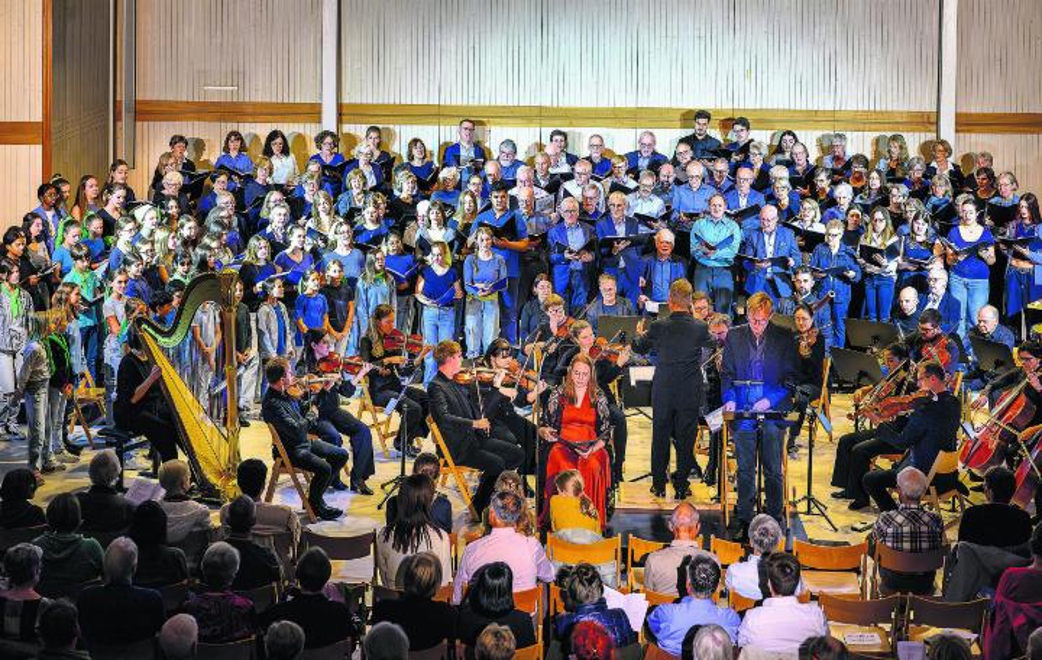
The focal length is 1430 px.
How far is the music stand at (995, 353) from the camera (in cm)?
991.4
